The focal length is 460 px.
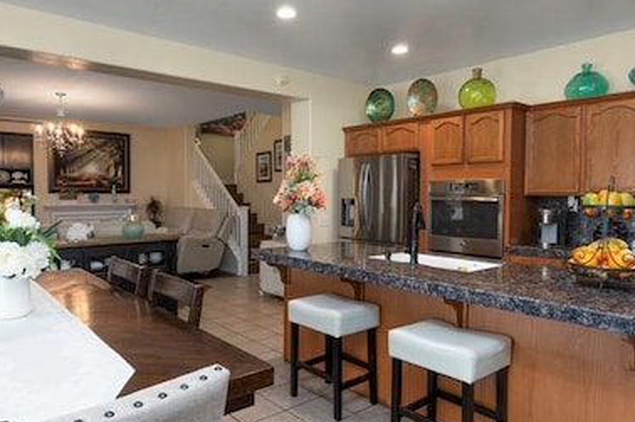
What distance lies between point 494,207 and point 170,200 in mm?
7136

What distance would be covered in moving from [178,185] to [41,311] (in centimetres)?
766

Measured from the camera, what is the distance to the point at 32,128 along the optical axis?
25.7 ft

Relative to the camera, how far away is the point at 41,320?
175 centimetres

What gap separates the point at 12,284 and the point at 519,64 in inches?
172

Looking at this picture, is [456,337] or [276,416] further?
[276,416]

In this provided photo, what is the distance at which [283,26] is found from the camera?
3.51 meters

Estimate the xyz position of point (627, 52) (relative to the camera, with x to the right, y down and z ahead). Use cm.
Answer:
(241, -124, 379)

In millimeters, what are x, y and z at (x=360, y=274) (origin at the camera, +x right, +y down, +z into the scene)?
(211, 332, 2411)

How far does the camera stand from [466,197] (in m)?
4.16

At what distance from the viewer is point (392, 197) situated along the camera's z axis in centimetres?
453

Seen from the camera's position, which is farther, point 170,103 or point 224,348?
point 170,103

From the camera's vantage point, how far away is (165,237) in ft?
18.3

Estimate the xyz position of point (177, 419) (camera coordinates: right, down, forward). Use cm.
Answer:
(-26, 38, 82)

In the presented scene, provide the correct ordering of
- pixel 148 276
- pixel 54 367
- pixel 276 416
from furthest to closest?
pixel 276 416 > pixel 148 276 > pixel 54 367

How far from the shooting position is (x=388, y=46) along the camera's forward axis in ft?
13.3

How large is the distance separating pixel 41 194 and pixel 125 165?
5.28ft

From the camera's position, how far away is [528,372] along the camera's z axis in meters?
2.26

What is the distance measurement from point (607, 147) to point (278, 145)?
5.45m

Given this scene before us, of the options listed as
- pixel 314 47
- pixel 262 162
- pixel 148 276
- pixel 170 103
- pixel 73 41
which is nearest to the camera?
pixel 148 276

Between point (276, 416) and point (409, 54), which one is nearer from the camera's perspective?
point (276, 416)

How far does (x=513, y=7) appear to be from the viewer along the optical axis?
3.28 meters

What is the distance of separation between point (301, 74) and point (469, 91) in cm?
166
